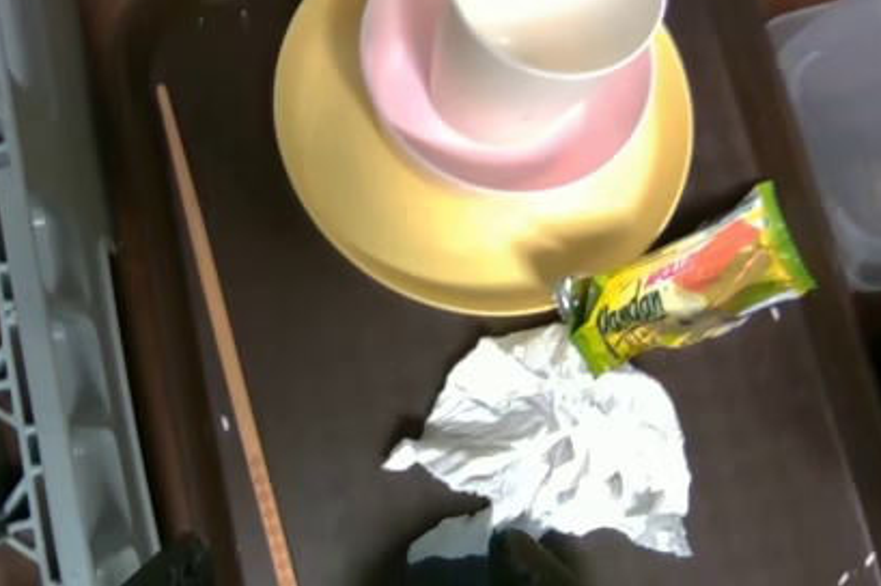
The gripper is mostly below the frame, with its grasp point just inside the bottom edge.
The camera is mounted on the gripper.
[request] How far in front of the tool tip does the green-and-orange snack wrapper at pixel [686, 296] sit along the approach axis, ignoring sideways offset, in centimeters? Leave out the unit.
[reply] 20.9
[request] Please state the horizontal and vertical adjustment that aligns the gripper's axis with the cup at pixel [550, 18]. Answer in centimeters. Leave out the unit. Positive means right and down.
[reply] +7.0, -6.0
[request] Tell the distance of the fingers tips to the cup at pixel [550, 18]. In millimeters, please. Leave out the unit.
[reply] 209
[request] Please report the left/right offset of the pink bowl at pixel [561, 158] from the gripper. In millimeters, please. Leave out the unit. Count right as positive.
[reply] +88
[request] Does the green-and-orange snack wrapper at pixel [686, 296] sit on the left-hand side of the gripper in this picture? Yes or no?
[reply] no
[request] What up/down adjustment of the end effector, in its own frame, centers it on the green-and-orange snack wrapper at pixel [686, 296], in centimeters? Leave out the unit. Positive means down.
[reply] +5.3
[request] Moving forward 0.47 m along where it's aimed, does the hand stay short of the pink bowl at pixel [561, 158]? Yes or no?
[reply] no
